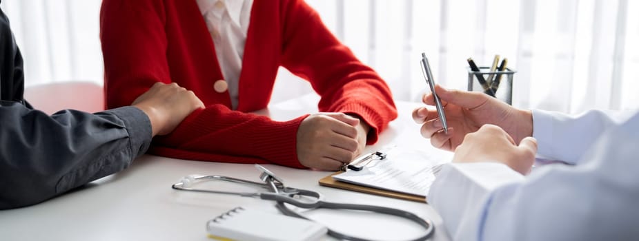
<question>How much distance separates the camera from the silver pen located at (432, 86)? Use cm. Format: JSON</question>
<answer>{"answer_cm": 149.5}</answer>
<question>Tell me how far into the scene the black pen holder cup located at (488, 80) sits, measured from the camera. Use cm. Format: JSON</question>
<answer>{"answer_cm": 172.9}</answer>
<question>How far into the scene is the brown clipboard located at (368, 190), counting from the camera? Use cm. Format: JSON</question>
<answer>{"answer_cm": 131.3}</answer>
